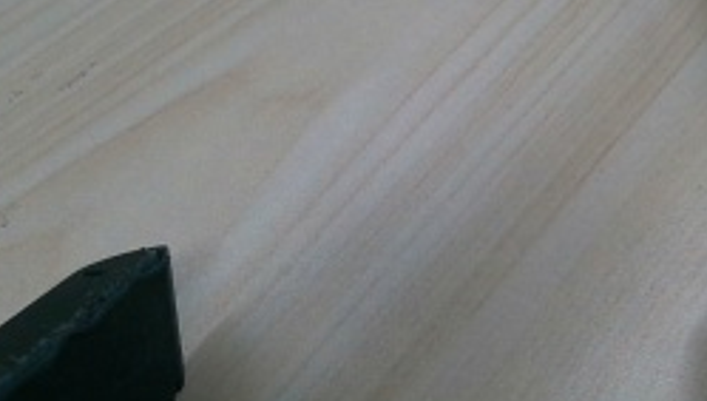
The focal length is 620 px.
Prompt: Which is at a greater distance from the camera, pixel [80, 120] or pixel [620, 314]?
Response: Pixel [80, 120].

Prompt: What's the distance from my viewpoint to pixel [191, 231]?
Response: 11.4 centimetres.

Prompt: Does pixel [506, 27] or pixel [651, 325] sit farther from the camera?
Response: Pixel [506, 27].

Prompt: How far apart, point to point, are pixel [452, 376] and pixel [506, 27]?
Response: 7.6 centimetres.

